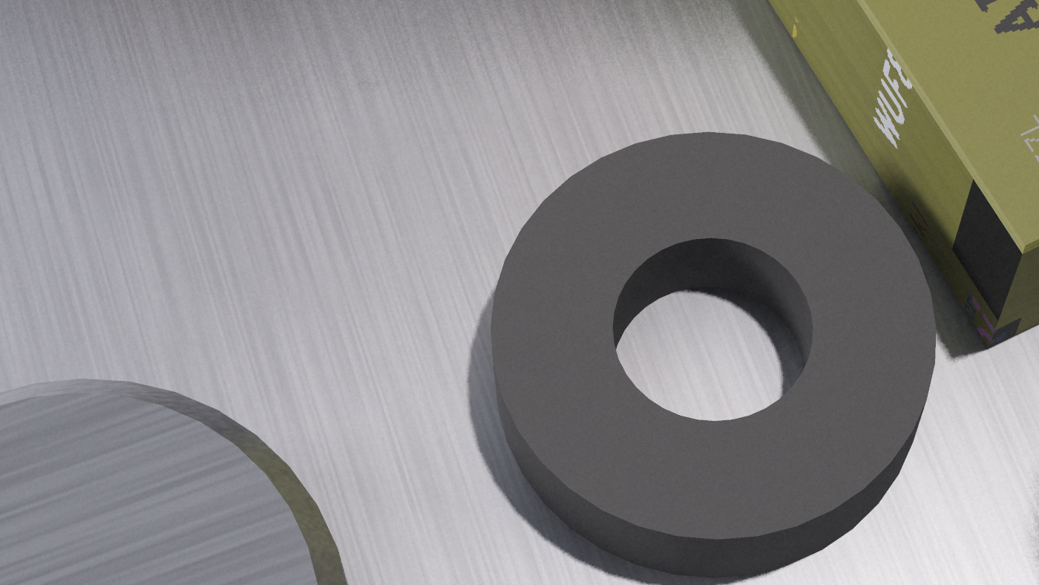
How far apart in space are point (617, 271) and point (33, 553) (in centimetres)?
10.3

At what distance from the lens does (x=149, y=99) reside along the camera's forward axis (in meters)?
0.43

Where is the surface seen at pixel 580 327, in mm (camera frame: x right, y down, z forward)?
(10, 6, 392)

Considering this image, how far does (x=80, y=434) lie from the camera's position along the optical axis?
0.37 m

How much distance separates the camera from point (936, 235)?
0.41 m

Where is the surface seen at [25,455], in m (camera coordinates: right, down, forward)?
(-0.074, 0.025, 0.369)

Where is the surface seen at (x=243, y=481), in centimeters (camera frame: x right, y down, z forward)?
(-4.1, 2.8, 36.6)

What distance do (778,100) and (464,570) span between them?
10.2cm

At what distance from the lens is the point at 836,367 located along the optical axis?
38.8 cm

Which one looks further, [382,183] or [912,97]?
[382,183]

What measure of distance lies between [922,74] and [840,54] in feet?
0.09

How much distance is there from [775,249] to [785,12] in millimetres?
55

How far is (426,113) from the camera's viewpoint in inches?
16.97

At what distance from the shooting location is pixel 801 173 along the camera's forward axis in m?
0.40

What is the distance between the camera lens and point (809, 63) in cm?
43.2

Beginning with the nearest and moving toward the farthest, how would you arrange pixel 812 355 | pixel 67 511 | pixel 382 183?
pixel 67 511
pixel 812 355
pixel 382 183

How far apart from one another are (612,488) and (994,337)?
7.2cm

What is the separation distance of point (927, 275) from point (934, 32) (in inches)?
1.79

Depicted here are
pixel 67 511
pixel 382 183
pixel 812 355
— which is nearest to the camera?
pixel 67 511

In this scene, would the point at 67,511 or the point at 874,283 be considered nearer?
the point at 67,511

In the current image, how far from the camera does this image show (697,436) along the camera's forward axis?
0.38 meters

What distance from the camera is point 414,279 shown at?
41.8cm
